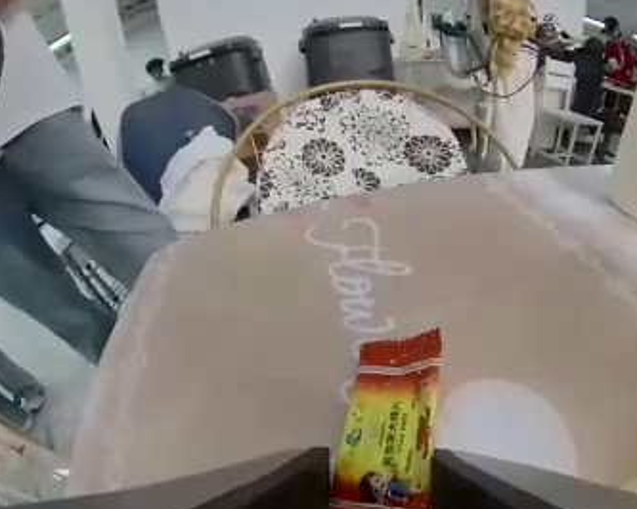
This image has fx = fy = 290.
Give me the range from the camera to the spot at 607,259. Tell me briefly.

Roughly 0.142m from the viewpoint.

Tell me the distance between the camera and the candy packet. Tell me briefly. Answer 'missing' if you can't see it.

0.096m, roughly.

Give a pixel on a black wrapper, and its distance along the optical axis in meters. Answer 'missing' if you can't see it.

missing

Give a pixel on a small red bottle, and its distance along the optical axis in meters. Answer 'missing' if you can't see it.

missing

